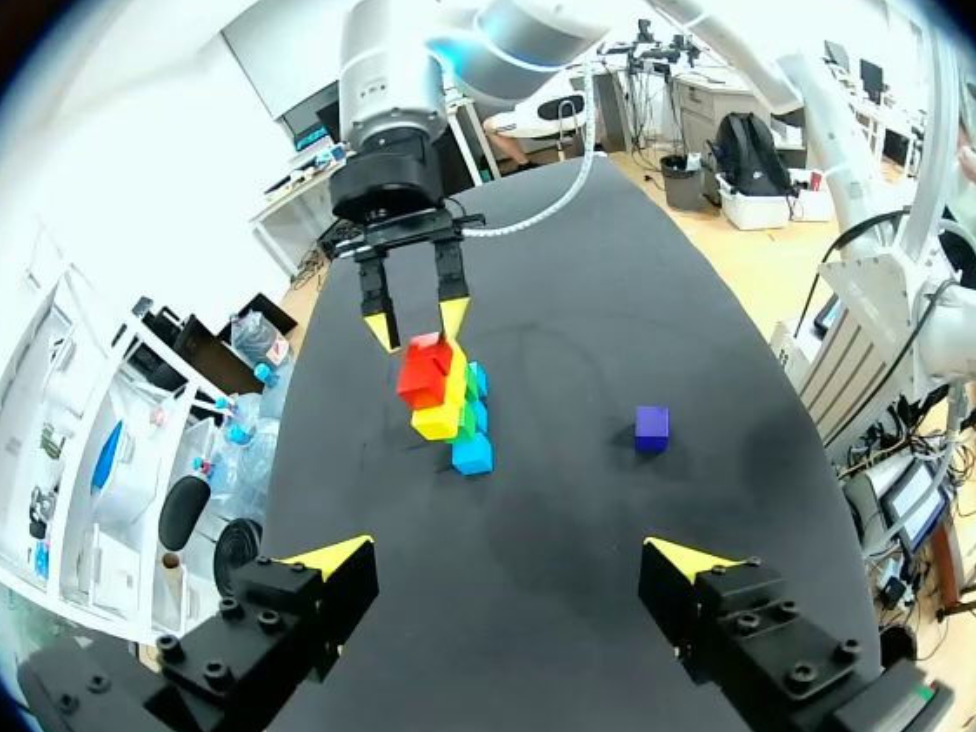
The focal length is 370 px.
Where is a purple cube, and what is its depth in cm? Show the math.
Location: (653, 419)
Edge pixels: (652, 407), (652, 451)
Size in pixels = 451 - 407 = 44 px
Actual size ≈ 3.9 cm
Distance = focal length × actual size / size in pixels = 370 × 3.9 / 44 = 32.8 cm
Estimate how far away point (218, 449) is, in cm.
116.7
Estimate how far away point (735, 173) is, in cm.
127.8
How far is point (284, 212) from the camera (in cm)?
247.4
